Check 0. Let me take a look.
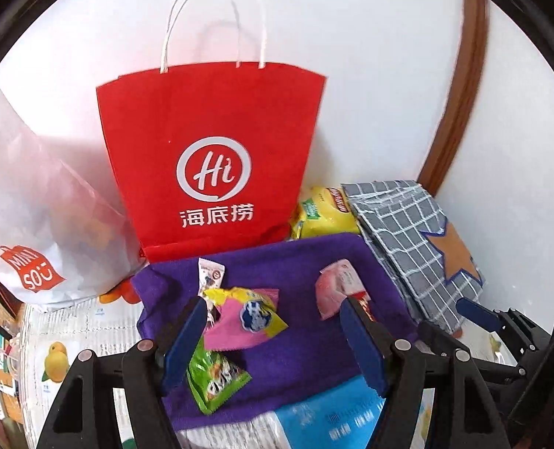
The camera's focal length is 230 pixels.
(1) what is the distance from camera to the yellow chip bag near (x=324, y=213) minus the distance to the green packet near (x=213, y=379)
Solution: 211 mm
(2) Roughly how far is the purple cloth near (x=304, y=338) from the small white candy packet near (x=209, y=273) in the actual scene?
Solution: 149 mm
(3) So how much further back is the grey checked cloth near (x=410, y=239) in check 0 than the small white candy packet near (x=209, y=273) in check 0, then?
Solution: 112 mm
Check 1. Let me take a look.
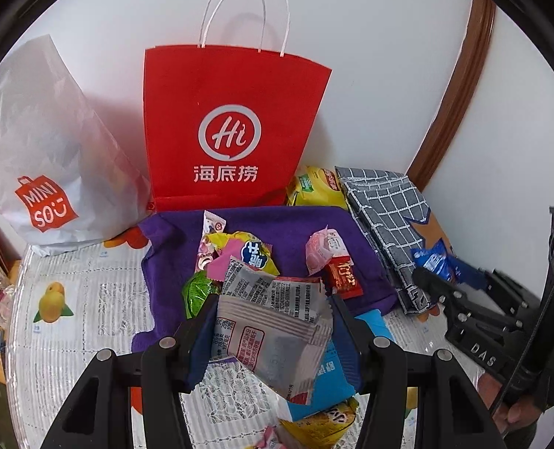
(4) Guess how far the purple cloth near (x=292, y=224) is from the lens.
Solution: 393 mm
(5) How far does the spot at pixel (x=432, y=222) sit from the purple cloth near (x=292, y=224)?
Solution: 372 mm
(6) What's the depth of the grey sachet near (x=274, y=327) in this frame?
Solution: 89 mm
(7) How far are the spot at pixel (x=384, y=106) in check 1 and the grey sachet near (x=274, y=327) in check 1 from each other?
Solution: 539 mm
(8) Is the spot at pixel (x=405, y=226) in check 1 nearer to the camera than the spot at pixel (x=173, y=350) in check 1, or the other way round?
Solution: the spot at pixel (x=173, y=350) in check 1
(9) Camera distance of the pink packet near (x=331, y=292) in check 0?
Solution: 280 mm
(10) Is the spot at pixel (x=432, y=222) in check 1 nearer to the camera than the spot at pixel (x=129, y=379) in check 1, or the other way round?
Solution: the spot at pixel (x=129, y=379) in check 1
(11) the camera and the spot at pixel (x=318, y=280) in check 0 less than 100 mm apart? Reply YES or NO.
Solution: NO
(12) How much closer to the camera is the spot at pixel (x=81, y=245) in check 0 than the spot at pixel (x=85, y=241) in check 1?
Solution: 64 mm
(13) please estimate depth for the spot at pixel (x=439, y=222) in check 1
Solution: 569 mm
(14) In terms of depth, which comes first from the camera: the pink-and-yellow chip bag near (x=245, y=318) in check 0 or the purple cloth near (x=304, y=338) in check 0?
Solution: the pink-and-yellow chip bag
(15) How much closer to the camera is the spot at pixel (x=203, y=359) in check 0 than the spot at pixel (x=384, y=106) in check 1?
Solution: 254 mm
